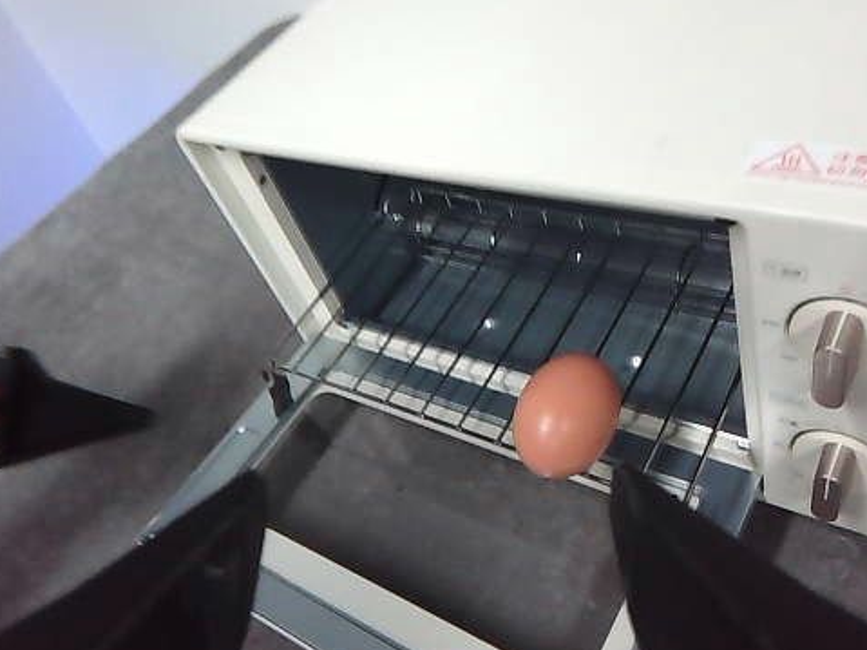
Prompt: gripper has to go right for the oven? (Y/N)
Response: Y

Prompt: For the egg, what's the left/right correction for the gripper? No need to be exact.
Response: Right by 6 cm

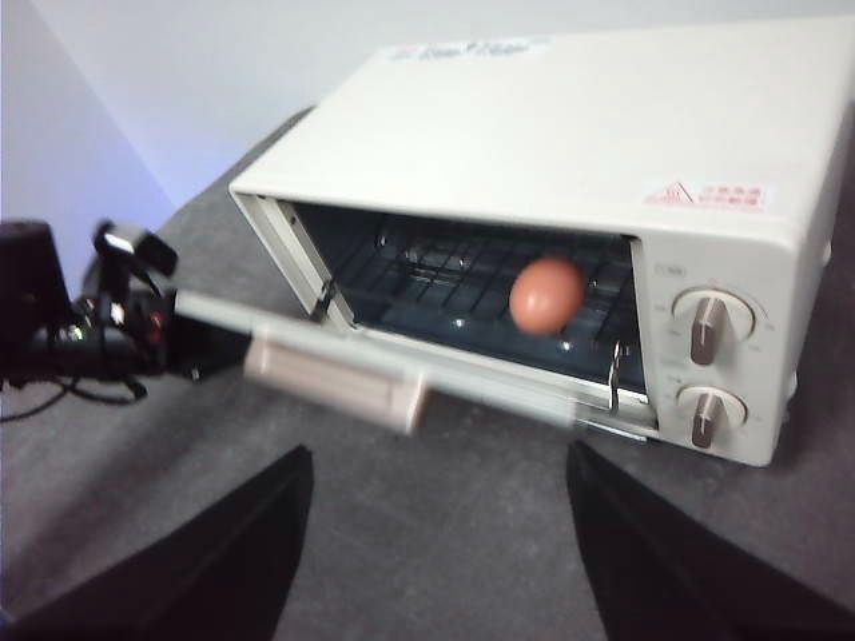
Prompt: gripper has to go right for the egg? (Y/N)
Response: Y

